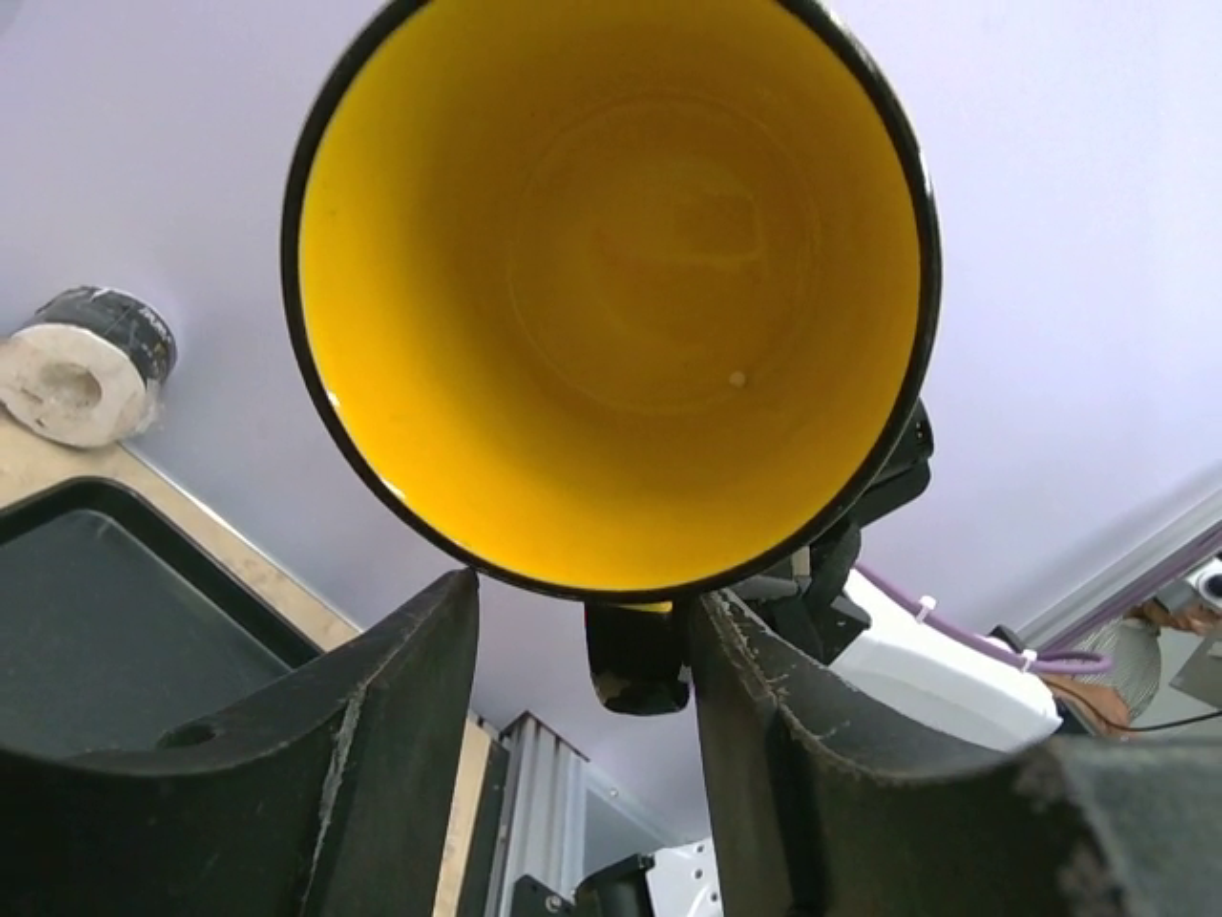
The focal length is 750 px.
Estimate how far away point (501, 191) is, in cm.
14.8
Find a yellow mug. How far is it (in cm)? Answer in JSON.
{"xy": [613, 258], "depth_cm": 16.3}
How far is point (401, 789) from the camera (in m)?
0.094
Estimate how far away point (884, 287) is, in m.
0.107
